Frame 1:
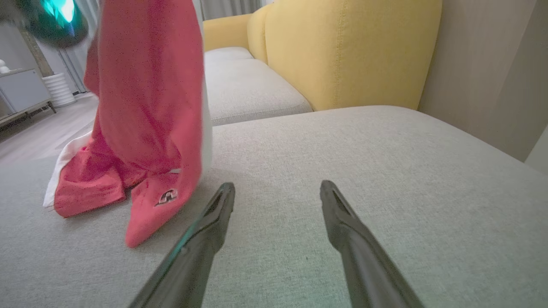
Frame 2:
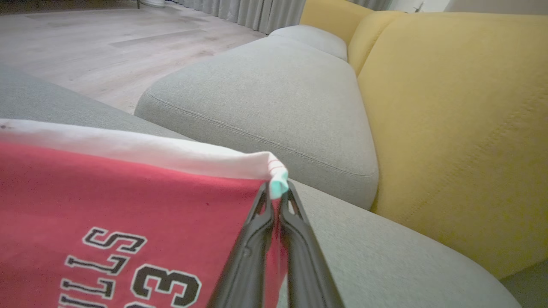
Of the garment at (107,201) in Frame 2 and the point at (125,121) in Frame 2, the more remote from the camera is the point at (125,121) in Frame 2.
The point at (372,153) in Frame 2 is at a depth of 48.4 cm.
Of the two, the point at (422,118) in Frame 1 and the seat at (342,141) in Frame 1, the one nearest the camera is the seat at (342,141) in Frame 1.
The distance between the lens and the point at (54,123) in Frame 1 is 194.8 cm.
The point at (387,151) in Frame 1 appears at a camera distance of 29.3 cm.
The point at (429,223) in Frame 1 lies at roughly 19.5 cm from the camera.
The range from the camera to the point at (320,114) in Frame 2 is 50.6 cm.
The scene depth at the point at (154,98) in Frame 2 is 42.3 cm.
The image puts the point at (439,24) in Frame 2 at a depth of 54.3 cm.
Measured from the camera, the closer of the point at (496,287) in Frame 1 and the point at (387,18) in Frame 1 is the point at (496,287) in Frame 1.
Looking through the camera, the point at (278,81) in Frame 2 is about 56.1 cm away.
